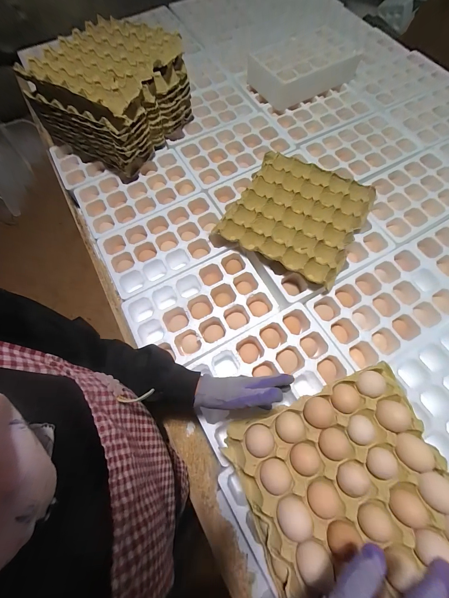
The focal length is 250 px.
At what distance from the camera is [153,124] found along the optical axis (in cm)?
66.4

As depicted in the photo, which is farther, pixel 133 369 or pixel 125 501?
pixel 133 369

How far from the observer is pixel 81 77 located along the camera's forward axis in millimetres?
567

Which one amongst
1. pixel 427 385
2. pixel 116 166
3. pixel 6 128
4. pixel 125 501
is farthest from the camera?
pixel 6 128

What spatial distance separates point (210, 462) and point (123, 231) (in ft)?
1.81

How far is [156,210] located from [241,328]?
0.38 meters

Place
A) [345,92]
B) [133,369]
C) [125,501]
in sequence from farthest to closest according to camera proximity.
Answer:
[345,92]
[133,369]
[125,501]

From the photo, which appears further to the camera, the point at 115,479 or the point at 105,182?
the point at 105,182

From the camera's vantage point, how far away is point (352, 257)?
610mm

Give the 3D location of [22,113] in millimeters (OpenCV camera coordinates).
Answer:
(-1428, -1315, 1771)

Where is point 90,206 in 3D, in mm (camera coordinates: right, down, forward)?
(-356, -246, 666)

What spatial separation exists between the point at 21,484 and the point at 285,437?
1.042 ft

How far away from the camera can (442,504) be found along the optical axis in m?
0.34

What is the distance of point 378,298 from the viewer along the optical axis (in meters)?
0.56

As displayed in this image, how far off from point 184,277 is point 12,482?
1.503 ft

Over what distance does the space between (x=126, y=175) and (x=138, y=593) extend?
0.77 m

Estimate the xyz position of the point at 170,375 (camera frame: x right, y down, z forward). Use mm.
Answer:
(-81, 115, 377)

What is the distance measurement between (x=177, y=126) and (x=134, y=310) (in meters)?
0.56

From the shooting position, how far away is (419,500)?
334 millimetres

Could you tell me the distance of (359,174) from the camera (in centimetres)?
66.8

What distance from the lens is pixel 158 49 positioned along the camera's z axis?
63.0 cm

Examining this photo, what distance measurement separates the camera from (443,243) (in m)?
0.59

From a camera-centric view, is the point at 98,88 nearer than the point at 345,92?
Yes
